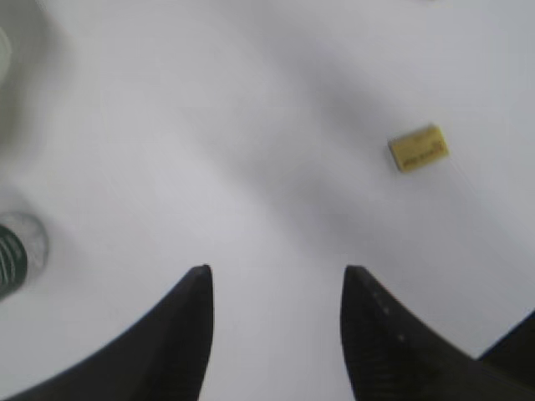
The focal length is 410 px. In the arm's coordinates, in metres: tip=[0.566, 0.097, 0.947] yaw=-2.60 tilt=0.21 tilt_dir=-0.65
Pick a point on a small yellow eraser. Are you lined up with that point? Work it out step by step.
Small yellow eraser: pixel (416, 149)
Where the gripper would land: (291, 194)
Error right in the image ≈ 0.080 m
Error up in the image ≈ 0.032 m
Image right, in the arm's axes = (cos(yaw), sin(yaw)) = (cos(-2.60), sin(-2.60)) = (-0.857, -0.516)
Image up, in the arm's axes = (-sin(yaw), cos(yaw)) = (0.516, -0.857)
Move = error right × image right + error up × image up = 0.080 × (-0.857, -0.516) + 0.032 × (0.516, -0.857) = (-0.052, -0.069) m
Goal = tip + move = (0.566, 0.097) + (-0.052, -0.069) = (0.514, 0.028) m
Distance to move = √((-0.052)² + (-0.069)²) = 0.086 m
Lined up (within 0.02 m)? 0.086 ≥ 0.02, so no
